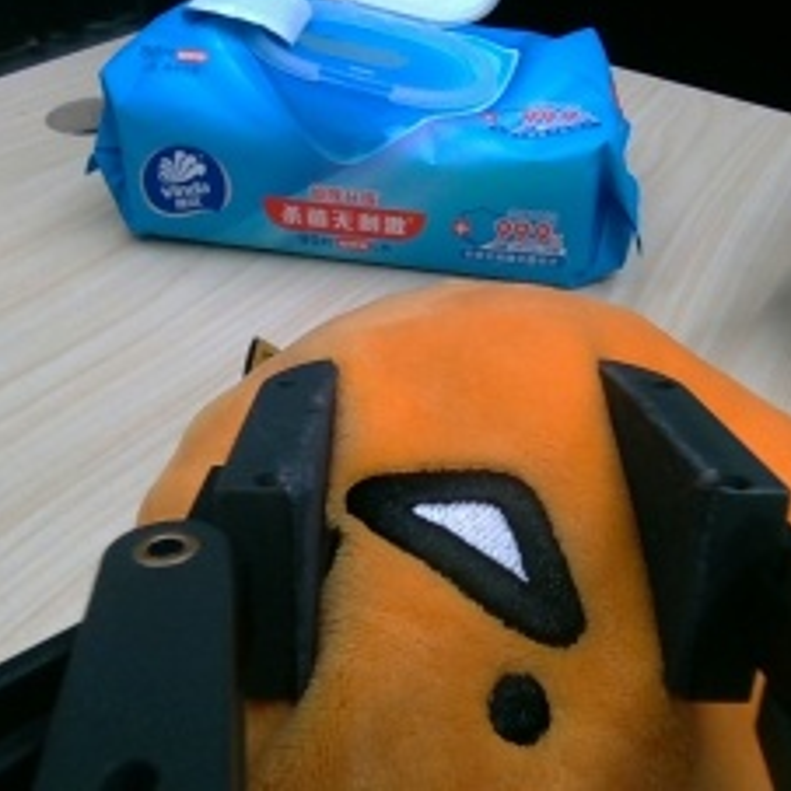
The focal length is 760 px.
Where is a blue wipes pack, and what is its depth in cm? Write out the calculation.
Pixel: (330, 127)
Edge pixels: (103, 92), (621, 153)
Size in pixels = sqrt((621 - 103)^2 + (153 - 92)^2) = 522 px
Real size ≈ 18.7 cm
Depth = focal length * real size / size in pixels = 760 * 18.7 / 522 = 27.2 cm
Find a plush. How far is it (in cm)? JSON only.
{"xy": [474, 694], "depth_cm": 7.6}
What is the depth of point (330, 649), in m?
0.077
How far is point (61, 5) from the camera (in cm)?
208.2
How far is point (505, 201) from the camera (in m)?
0.272
